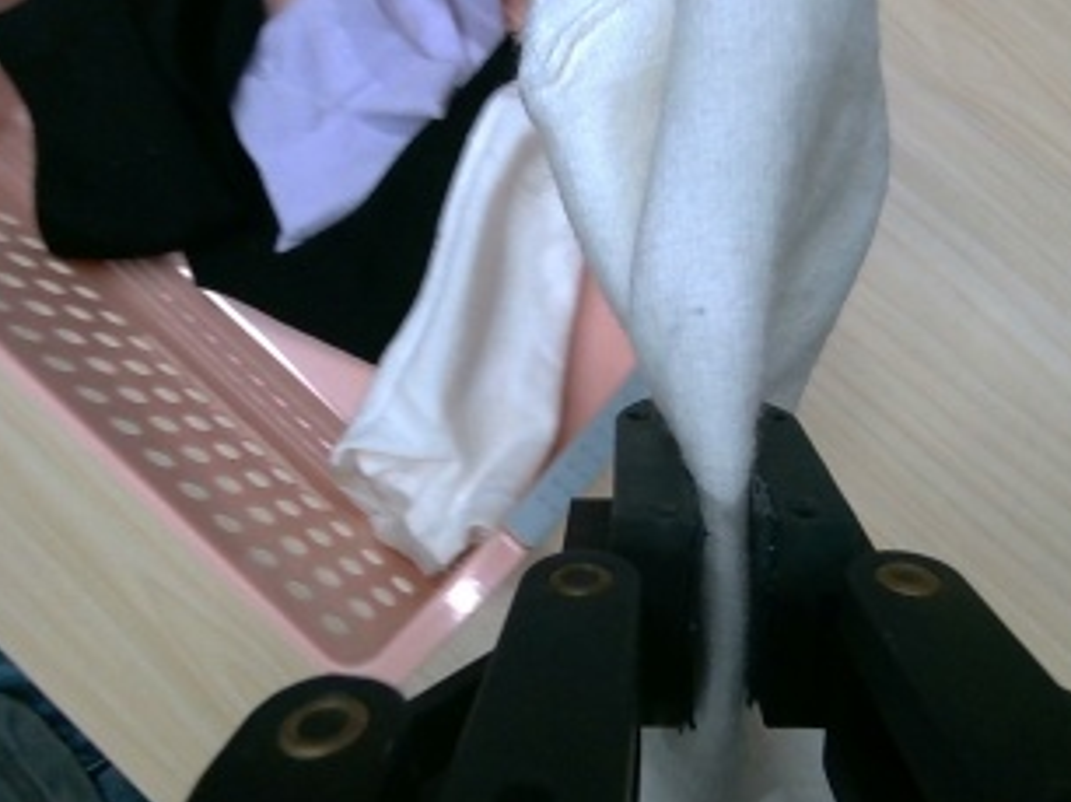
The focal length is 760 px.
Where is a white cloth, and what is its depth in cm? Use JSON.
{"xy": [449, 436], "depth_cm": 26.2}
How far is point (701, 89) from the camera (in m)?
0.08
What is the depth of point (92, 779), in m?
0.33
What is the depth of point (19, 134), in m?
0.31
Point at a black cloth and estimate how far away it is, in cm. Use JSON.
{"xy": [124, 61], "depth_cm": 26.3}
